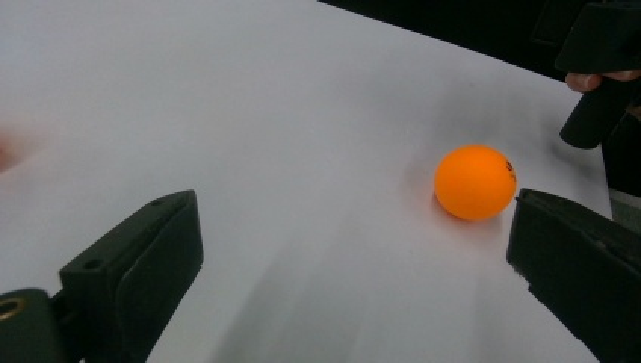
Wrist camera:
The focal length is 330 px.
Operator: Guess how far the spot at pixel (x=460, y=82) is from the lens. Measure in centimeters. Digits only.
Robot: 31.1
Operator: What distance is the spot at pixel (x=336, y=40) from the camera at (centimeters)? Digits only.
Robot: 33.6
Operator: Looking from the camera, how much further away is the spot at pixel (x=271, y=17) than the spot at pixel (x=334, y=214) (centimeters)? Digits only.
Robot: 17.6
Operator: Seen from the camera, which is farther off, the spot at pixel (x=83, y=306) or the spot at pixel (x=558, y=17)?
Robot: spot at pixel (x=558, y=17)
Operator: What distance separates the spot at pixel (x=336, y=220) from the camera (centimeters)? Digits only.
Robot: 17.2
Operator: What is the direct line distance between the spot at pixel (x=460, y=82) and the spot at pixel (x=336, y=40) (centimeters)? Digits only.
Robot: 13.0
